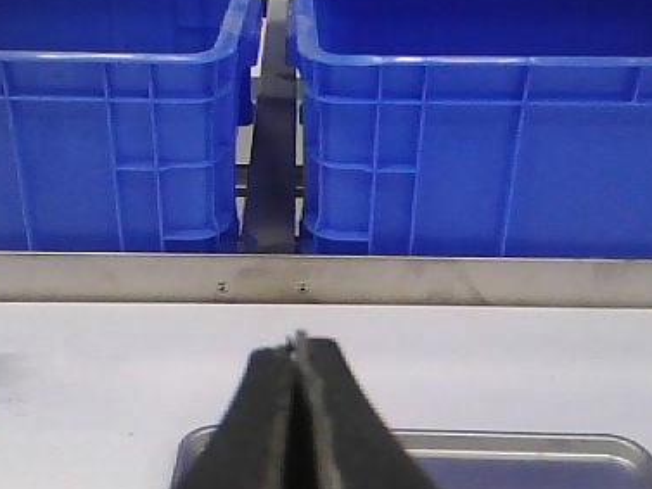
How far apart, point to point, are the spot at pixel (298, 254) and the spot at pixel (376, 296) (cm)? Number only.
6.2
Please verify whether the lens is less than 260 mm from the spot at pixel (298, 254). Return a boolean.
False
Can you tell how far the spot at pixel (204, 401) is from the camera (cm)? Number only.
48.8
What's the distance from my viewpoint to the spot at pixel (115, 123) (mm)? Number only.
540
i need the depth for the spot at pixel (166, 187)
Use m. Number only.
0.568
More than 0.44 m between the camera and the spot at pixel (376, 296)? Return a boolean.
True
